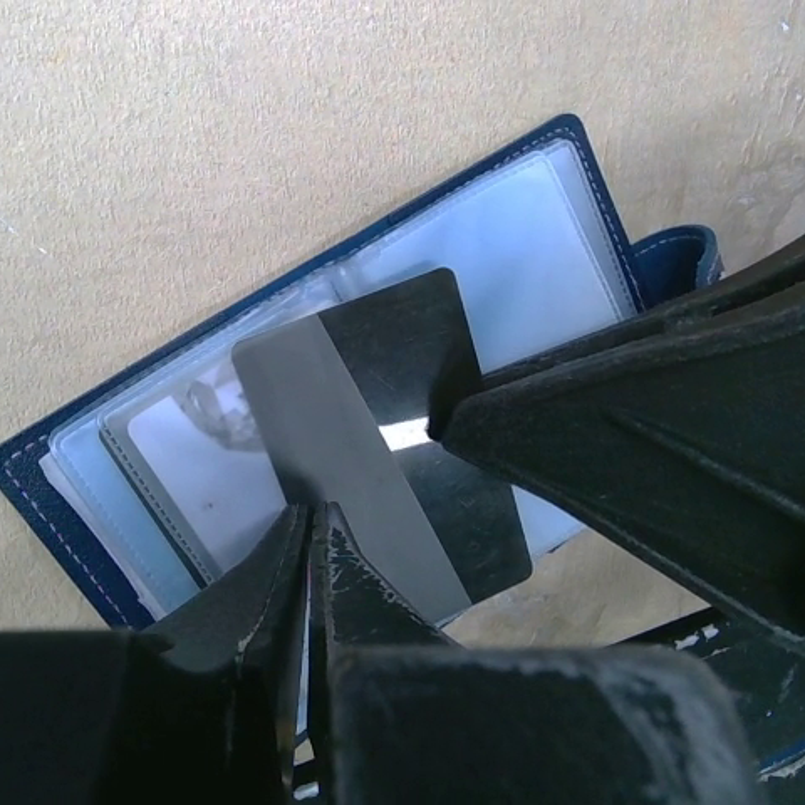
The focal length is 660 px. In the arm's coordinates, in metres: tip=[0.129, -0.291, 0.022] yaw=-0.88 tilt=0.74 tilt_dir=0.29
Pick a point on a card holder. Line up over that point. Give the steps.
Card holder: at (676, 260)
Where the gripper would land: (295, 501)
Offset right in the image ≈ 0.109 m
Offset up in the image ≈ 0.061 m
Image right, in the arm's axes = (cos(yaw), sin(yaw)) = (cos(-0.88), sin(-0.88)) = (0.637, -0.771)
Image up, in the arm's axes = (-sin(yaw), cos(yaw)) = (0.771, 0.637)
Move = offset right × image right + offset up × image up = 0.109 × (0.637, -0.771) + 0.061 × (0.771, 0.637) = (0.116, -0.045) m
New position = tip + move = (0.129, -0.291) + (0.116, -0.045) = (0.245, -0.336) m
Length of the move = √(0.116² + (-0.045)²) = 0.124 m
Lined up before the move (within 0.02 m)? 0.124 ≥ 0.02, so no
